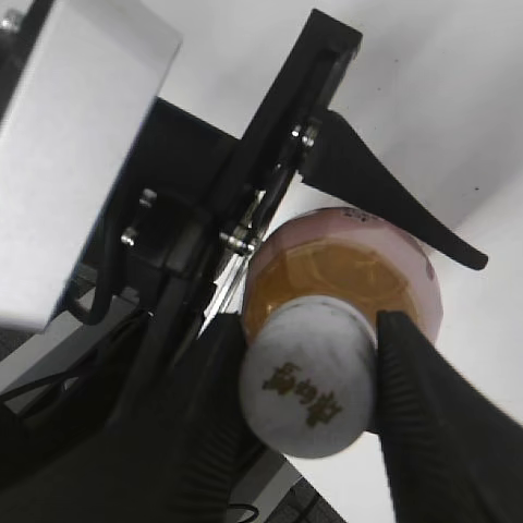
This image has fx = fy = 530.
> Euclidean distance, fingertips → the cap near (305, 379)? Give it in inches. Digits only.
0.4
